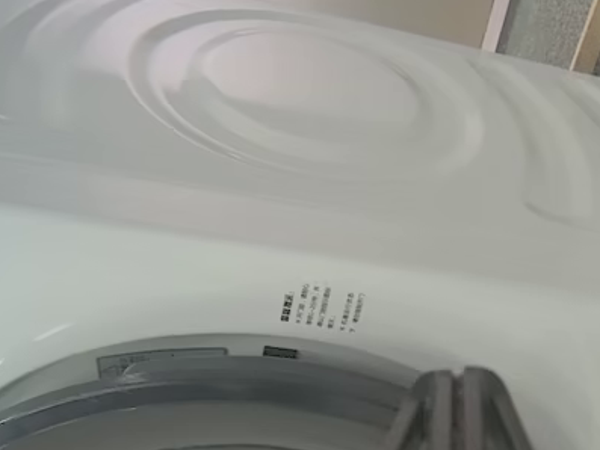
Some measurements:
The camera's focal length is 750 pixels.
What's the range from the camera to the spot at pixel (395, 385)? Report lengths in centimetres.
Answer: 45.3 centimetres
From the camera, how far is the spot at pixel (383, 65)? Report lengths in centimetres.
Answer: 68.6 centimetres
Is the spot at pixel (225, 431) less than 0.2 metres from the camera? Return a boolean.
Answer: false
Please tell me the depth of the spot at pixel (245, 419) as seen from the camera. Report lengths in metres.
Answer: 0.463 metres
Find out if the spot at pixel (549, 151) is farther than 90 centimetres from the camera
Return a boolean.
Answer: false
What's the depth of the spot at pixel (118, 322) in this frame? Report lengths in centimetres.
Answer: 46.5 centimetres
